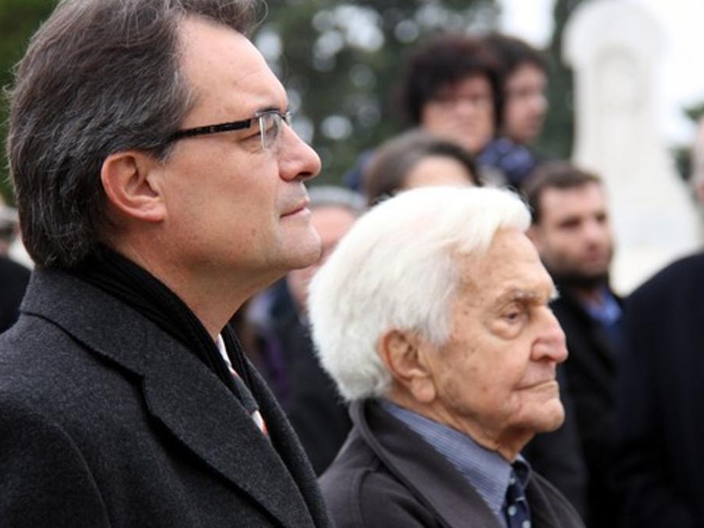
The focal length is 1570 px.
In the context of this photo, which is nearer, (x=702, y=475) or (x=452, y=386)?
(x=452, y=386)

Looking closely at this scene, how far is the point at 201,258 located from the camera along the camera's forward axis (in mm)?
2725

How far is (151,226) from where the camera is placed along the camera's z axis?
107 inches

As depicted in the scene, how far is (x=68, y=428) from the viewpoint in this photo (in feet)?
7.81

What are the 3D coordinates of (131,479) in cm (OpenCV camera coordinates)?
(-34, 33, 244)

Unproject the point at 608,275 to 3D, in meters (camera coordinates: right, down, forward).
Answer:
(1.11, 0.05, 6.80)

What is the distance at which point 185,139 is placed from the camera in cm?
270

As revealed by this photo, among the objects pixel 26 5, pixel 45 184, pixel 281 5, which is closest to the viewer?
pixel 45 184

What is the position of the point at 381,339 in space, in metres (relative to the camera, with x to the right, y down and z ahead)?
(0.07, 0.18, 3.75)

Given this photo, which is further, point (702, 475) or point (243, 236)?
point (702, 475)

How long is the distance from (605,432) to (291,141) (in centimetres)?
354

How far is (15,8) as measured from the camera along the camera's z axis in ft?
82.6

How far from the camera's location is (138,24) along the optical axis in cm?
268

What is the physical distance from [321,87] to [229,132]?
123 ft

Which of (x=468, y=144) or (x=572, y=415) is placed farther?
(x=468, y=144)

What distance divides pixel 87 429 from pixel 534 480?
1.67 metres

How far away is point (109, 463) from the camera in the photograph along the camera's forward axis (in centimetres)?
242

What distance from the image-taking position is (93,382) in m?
2.49

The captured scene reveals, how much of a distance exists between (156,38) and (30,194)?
13.5 inches

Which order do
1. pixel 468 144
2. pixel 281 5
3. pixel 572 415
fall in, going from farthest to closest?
pixel 281 5, pixel 468 144, pixel 572 415

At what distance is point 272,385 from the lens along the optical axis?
256 inches

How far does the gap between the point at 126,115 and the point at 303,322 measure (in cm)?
310

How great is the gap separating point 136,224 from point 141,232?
17mm
